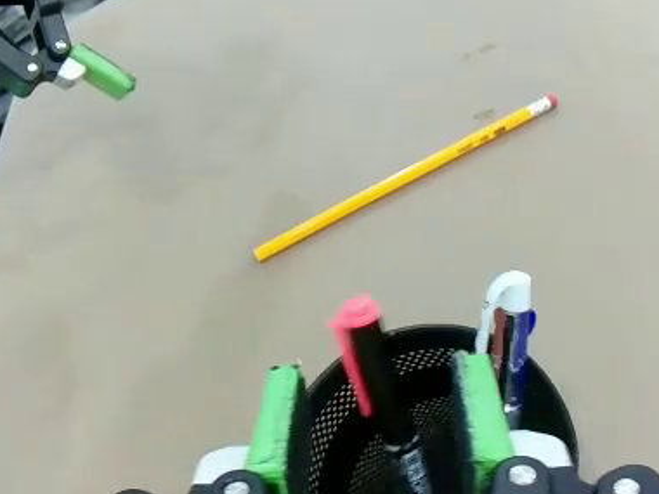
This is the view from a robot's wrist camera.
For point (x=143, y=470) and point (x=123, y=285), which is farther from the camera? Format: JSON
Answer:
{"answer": "point (x=123, y=285)"}
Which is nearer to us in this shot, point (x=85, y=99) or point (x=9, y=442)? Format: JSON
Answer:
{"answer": "point (x=9, y=442)"}
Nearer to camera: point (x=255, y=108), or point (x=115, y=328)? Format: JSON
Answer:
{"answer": "point (x=115, y=328)"}
